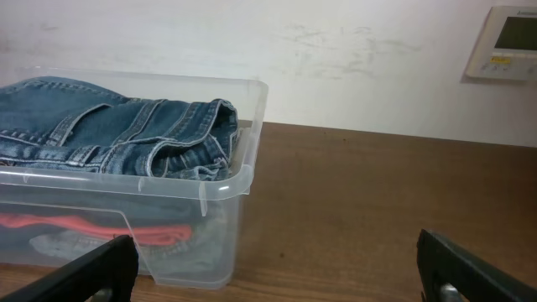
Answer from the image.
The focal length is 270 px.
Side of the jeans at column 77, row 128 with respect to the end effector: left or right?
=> Left.
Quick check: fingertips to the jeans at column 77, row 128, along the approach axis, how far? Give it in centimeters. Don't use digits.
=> Sixteen centimetres.
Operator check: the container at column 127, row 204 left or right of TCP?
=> Left.
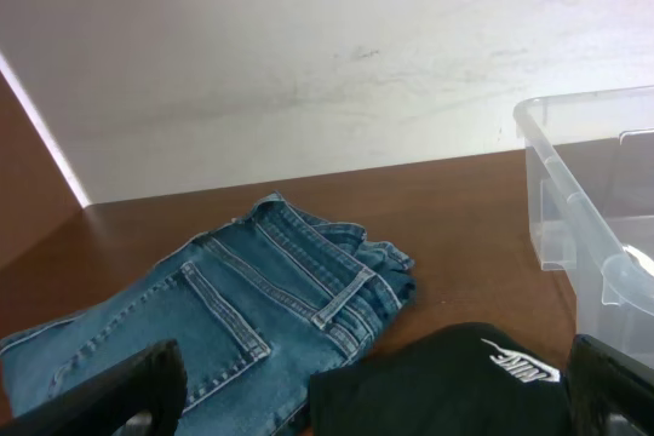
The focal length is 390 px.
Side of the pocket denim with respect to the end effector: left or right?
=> Left.
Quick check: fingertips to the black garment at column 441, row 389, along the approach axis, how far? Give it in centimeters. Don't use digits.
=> Nine centimetres.
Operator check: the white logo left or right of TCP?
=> Right.
